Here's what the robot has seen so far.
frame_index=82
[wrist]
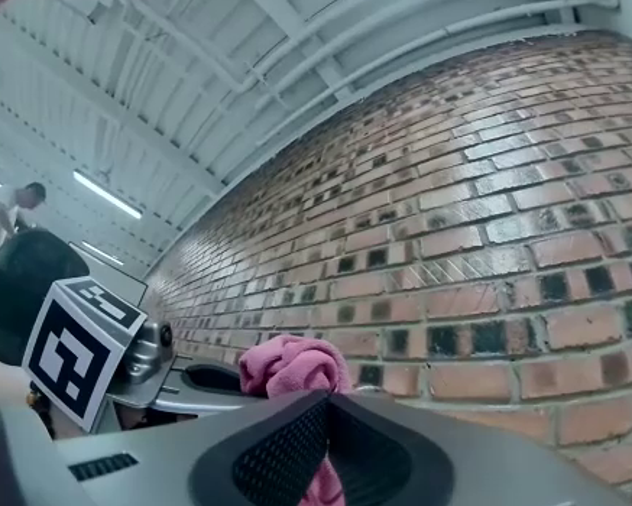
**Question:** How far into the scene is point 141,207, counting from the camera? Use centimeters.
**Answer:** 304.8 centimetres

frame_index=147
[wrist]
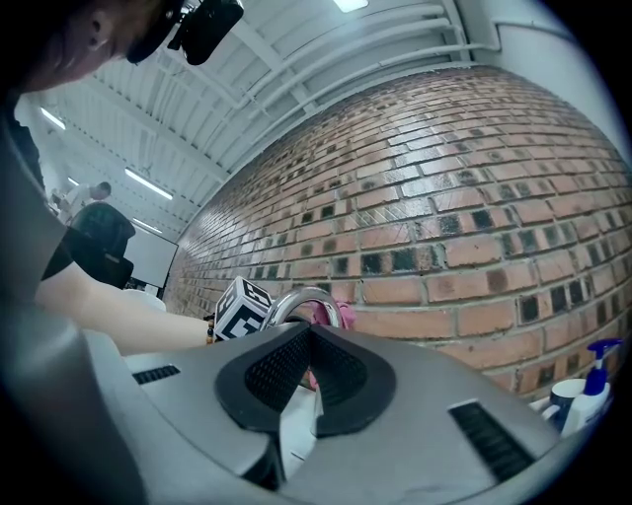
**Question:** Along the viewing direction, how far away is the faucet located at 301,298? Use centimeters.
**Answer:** 18.2 centimetres

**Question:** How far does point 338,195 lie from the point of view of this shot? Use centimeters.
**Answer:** 44.7 centimetres

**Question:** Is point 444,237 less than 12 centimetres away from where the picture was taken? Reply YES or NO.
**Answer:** NO

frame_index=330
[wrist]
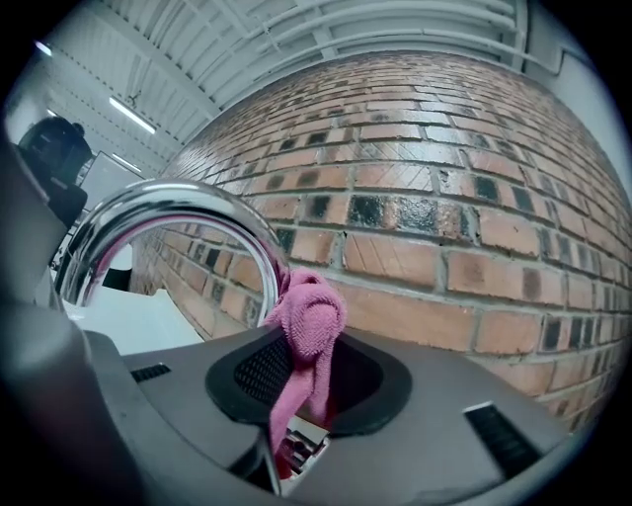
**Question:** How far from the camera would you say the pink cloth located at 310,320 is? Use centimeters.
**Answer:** 8.9 centimetres

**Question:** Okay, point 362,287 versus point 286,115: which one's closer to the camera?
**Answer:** point 362,287

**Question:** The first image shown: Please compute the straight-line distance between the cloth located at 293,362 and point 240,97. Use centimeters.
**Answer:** 215.2 centimetres

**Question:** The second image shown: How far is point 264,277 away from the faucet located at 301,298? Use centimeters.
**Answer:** 35.2 centimetres

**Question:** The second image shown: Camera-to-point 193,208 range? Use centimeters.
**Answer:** 305.7 centimetres

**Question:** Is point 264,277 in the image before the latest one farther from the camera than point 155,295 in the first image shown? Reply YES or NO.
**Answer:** NO

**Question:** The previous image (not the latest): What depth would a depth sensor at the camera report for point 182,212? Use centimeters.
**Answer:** 318.8 centimetres

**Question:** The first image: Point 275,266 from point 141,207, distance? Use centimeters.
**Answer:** 367.4 centimetres

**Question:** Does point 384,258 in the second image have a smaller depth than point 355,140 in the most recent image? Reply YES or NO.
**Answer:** NO

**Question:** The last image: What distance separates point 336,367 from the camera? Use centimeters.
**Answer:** 8.4 centimetres

